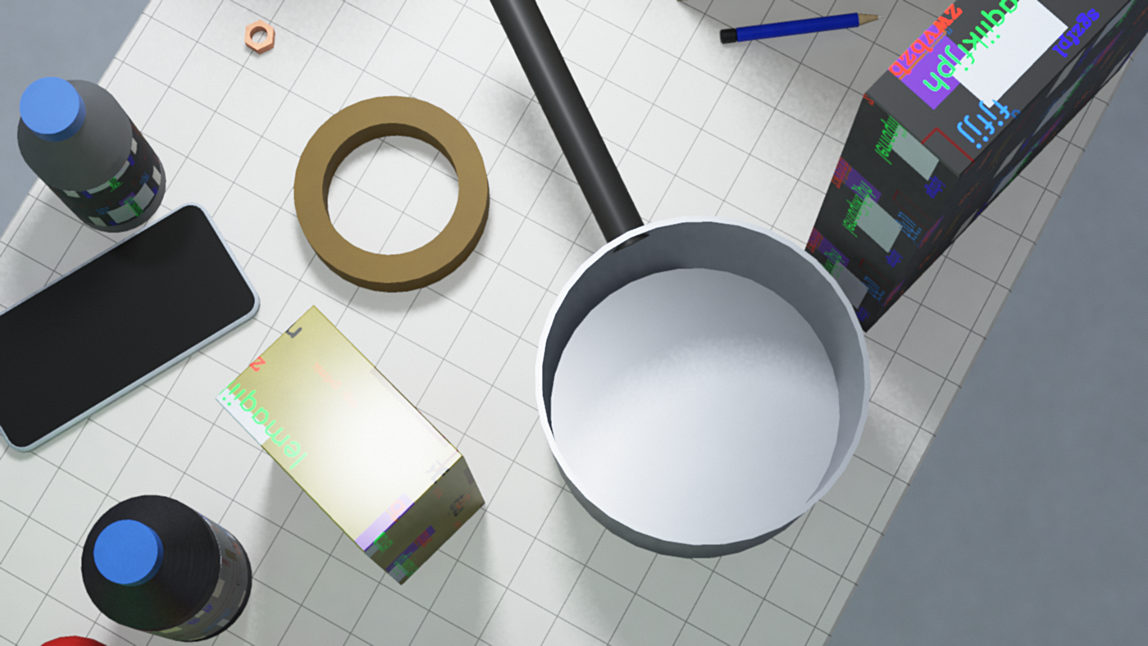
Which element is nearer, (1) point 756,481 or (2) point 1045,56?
(2) point 1045,56

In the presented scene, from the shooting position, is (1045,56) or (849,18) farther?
(849,18)

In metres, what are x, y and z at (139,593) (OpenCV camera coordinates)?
(-0.208, 0.130, 0.970)

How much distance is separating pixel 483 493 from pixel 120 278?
237 millimetres

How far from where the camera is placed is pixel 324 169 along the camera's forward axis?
3.693ft

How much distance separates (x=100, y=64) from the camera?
2.099 metres

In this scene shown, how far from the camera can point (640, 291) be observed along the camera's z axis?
1.128 m

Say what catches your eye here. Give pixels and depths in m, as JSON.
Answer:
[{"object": "bottle", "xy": [166, 570], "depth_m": 0.970}, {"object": "phone", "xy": [117, 324], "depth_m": 1.125}]

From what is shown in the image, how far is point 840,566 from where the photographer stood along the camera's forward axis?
109.8cm

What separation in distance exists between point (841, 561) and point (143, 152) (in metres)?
0.438

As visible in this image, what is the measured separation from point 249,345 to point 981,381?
1.062 meters

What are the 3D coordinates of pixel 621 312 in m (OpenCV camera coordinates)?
(0.026, -0.006, 1.126)

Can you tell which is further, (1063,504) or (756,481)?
(1063,504)

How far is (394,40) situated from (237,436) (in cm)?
24.5

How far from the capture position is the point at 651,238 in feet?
3.472

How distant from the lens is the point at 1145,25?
103.3 centimetres

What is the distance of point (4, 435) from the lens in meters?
1.113

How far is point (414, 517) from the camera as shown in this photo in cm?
96.3
